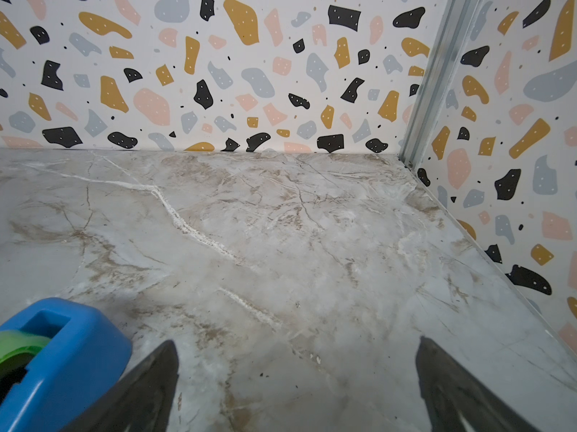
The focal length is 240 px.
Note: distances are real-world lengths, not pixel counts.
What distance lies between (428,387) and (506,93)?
0.40 m

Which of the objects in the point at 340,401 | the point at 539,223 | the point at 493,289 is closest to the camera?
the point at 340,401

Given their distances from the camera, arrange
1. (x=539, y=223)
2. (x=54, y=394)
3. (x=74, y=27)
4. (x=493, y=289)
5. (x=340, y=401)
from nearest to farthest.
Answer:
(x=54, y=394) → (x=340, y=401) → (x=493, y=289) → (x=539, y=223) → (x=74, y=27)

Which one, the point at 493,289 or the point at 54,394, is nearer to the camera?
the point at 54,394

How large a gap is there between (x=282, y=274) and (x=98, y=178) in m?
0.31

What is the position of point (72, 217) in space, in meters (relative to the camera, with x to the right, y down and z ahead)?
(-0.255, 0.001, 0.298)

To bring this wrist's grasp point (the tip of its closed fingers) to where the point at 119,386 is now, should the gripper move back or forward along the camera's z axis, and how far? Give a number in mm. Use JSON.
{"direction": "back", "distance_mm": 23}

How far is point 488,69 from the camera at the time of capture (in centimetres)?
33.8

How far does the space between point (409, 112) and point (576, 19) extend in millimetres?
233

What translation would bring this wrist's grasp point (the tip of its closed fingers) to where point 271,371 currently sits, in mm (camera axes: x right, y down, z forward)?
(-17, 57, 85)

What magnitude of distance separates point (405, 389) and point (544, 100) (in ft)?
1.13

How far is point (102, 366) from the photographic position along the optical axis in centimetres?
15.8

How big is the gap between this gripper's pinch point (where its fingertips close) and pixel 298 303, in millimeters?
130

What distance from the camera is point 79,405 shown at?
0.468 feet

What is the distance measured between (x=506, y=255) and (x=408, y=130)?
0.883ft

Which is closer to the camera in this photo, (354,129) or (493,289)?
(493,289)

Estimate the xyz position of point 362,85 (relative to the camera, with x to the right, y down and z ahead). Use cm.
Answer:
(13.6, -22.1, 43.3)

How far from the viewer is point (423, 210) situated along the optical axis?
33.6 centimetres

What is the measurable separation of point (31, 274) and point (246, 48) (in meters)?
0.38

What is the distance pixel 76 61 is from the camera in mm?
391

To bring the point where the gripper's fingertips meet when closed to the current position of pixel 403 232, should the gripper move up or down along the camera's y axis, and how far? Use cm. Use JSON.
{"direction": "up", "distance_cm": 3.1}

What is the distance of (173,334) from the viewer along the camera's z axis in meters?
0.20

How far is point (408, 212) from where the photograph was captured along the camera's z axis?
0.33 m

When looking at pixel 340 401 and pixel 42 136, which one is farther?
pixel 42 136

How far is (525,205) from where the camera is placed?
0.29 m

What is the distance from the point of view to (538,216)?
0.28m

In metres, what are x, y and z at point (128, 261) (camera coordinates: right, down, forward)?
(-0.160, 0.043, 0.251)
